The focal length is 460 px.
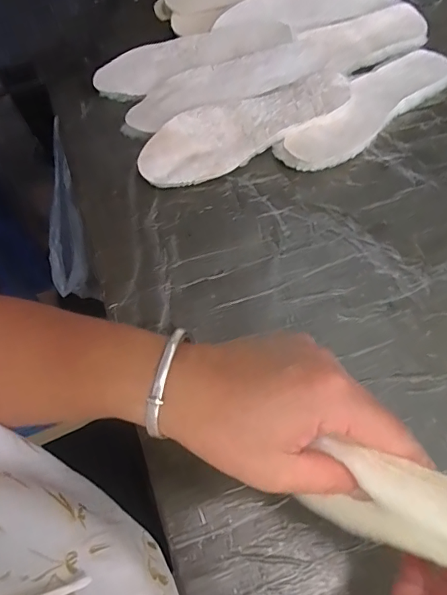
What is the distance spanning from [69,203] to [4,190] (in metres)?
0.494

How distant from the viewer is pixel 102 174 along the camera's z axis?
56.9 centimetres

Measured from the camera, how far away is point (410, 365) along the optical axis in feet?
1.462

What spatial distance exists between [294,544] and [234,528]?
4.9 cm

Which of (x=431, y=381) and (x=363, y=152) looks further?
(x=363, y=152)

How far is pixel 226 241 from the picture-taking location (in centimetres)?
51.8

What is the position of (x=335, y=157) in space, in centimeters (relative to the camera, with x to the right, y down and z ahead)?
(13.3, -16.8, 55.2)

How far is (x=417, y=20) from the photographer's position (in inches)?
25.85

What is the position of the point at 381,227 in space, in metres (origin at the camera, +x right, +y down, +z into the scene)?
(0.178, -0.079, 0.523)

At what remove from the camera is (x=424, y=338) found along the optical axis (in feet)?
1.505

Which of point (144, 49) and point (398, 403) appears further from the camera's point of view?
point (144, 49)

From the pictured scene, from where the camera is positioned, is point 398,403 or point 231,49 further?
point 231,49

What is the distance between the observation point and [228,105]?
58.9 cm

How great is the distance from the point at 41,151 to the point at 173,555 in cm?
85.2

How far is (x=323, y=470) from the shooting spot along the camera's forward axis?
8.88 inches

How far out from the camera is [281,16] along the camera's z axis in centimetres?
65.0

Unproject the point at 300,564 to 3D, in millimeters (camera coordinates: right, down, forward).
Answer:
(61, 212, 367)

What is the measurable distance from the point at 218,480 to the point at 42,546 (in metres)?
0.176

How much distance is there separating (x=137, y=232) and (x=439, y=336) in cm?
33.7

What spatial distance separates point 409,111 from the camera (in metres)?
0.594

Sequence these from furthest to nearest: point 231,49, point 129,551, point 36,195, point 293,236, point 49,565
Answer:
1. point 36,195
2. point 231,49
3. point 293,236
4. point 129,551
5. point 49,565

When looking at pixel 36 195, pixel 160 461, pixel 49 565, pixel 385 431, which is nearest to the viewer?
pixel 385 431

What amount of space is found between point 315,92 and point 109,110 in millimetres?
273
